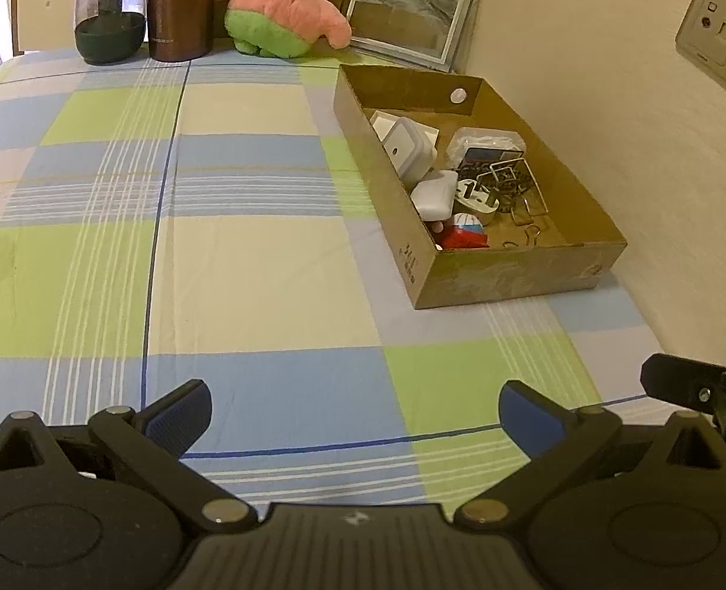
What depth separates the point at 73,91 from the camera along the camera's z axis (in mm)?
492

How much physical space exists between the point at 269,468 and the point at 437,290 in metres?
0.179

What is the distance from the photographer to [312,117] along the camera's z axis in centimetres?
52.7

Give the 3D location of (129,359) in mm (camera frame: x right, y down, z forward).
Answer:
(-164, 47, 279)

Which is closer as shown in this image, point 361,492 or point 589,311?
point 361,492

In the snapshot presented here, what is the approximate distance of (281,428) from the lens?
0.272m

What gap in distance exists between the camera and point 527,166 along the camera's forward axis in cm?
48.9

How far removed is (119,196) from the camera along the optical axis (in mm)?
378

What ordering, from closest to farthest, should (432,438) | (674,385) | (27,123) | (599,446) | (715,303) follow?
(599,446)
(674,385)
(432,438)
(715,303)
(27,123)

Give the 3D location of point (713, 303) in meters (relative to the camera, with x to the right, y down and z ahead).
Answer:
(0.332, 0.012, 0.322)

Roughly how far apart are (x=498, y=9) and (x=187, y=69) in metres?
0.498

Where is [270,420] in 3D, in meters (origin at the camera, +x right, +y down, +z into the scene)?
(-0.059, 0.081, 0.274)

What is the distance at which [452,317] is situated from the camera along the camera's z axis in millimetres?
356

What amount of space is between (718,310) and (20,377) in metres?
0.586

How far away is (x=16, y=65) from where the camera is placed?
0.525 metres

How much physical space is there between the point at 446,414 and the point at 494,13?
2.056ft

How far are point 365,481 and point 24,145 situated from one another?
529 mm

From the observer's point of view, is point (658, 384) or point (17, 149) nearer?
point (658, 384)

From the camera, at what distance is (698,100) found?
0.993ft

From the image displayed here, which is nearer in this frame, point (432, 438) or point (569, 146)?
point (432, 438)

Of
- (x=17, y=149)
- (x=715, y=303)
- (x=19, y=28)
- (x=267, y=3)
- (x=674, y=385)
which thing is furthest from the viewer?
(x=19, y=28)

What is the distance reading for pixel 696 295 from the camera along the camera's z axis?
0.342 meters

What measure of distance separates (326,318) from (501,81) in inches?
19.92
